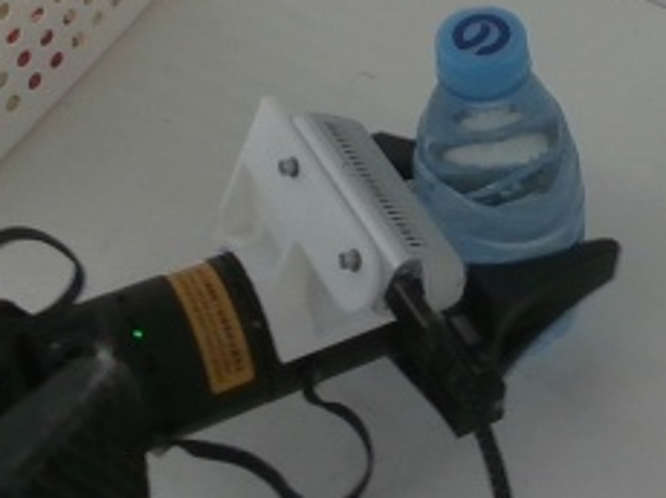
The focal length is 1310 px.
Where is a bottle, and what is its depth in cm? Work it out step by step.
Position in the image: (493, 143)
Edge pixels: (417, 146), (566, 123)
Size in pixels = √((566 − 417)² + (146 − 123)²) = 151 px
Actual size ≈ 5.3 cm
Distance = focal length × actual size ÷ size in pixels = 1310 × 5.3 ÷ 151 = 46.0 cm
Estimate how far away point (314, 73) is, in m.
0.66
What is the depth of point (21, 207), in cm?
61.4
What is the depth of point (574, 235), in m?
0.50
